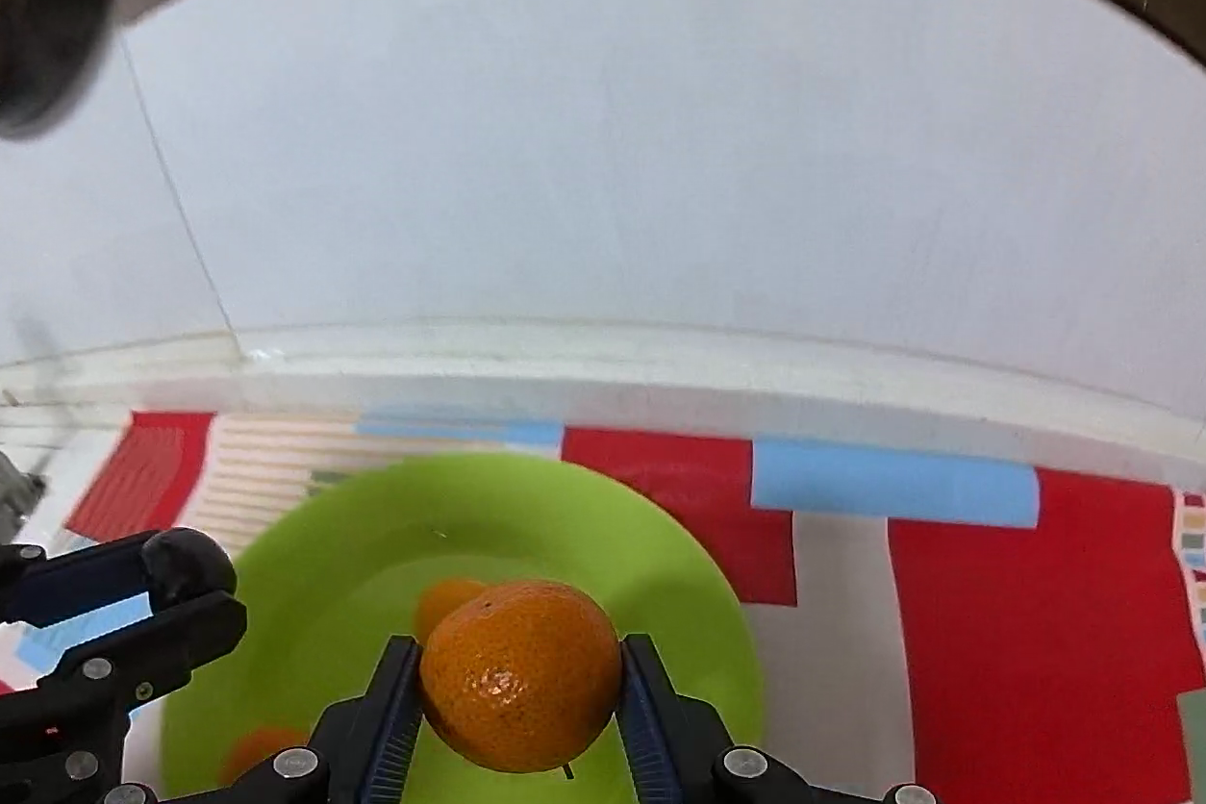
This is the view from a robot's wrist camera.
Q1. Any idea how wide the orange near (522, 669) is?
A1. 36 mm

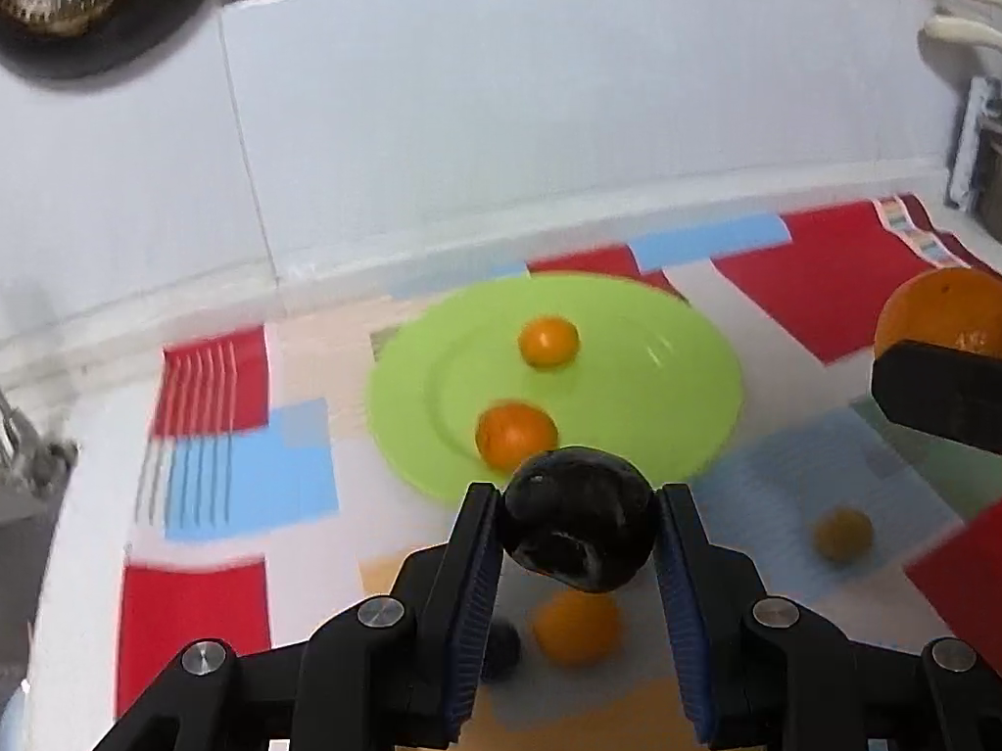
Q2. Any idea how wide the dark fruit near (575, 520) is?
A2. 29 mm

